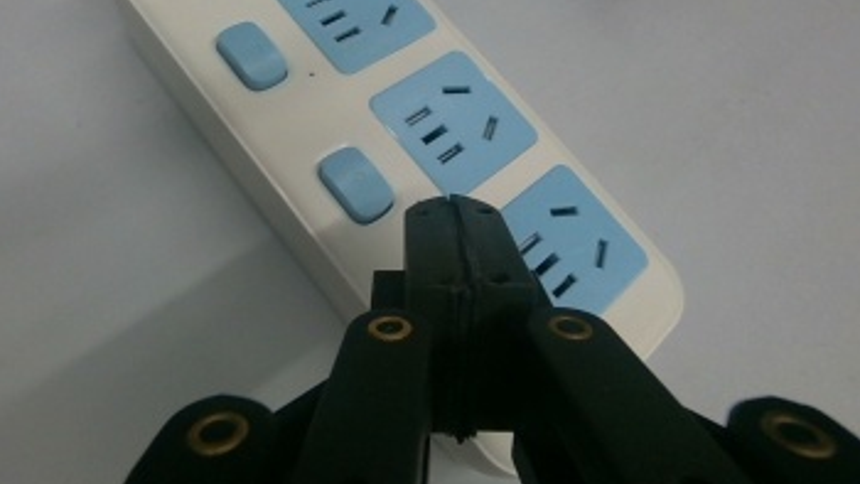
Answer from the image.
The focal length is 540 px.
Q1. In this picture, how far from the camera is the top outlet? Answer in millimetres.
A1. Approximately 143 millimetres

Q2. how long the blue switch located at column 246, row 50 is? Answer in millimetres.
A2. Approximately 19 millimetres

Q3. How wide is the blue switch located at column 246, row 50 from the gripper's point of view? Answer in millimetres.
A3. Approximately 12 millimetres

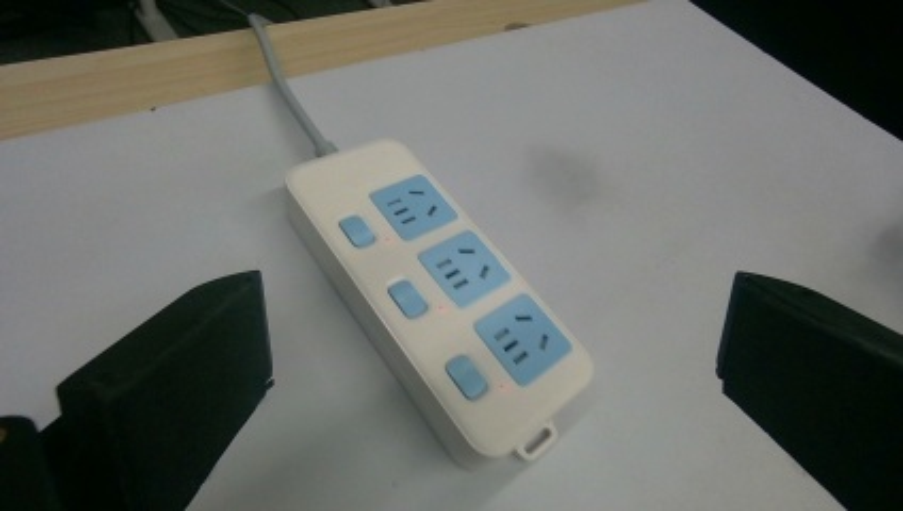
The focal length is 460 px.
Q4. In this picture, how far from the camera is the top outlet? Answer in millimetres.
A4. Approximately 231 millimetres

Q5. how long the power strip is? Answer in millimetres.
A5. Approximately 174 millimetres

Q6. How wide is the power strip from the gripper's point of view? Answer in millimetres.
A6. Approximately 72 millimetres

